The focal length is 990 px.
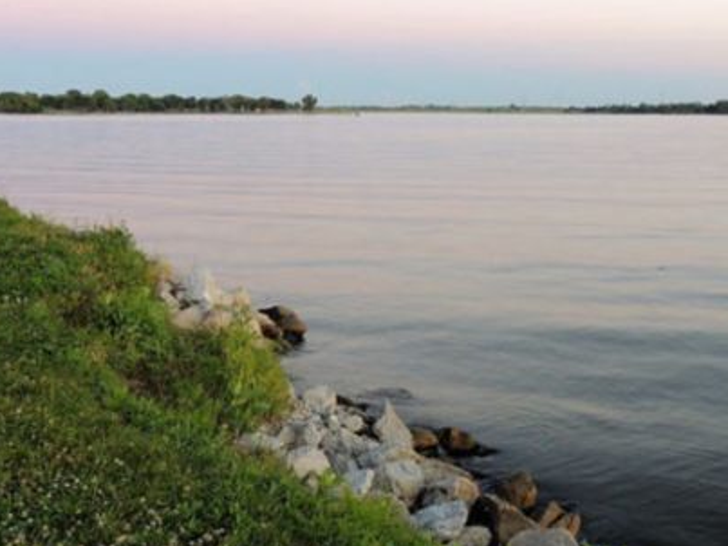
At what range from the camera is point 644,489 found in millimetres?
14586

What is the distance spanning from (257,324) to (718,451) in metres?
9.76

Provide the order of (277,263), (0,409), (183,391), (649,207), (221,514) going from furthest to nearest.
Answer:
(649,207), (277,263), (183,391), (0,409), (221,514)

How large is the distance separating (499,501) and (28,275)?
30.0 feet

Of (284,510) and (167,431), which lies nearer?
(284,510)

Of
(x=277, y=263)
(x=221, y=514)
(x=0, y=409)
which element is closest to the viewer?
(x=221, y=514)

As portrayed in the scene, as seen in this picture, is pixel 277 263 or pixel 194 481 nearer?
pixel 194 481

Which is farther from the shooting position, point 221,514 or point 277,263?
point 277,263

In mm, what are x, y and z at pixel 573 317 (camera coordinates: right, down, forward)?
(5502, 1163, 25907)

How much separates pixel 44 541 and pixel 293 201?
47.1 meters

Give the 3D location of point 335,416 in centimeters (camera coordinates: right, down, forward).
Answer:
(-44, 221, 1519)

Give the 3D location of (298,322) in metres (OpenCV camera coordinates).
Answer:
(-1.61, 1.23, 24.50)

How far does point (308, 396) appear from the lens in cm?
1580

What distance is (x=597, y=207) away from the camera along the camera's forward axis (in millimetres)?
49936

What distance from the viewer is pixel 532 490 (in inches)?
528

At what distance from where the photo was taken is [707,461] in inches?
618

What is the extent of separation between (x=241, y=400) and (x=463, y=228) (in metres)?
30.4

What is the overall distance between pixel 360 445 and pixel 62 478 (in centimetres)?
583

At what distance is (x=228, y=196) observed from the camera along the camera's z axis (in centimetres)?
5745

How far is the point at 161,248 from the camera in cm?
3701

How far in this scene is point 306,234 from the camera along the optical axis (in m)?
41.4

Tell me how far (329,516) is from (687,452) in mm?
9273

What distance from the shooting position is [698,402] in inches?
738
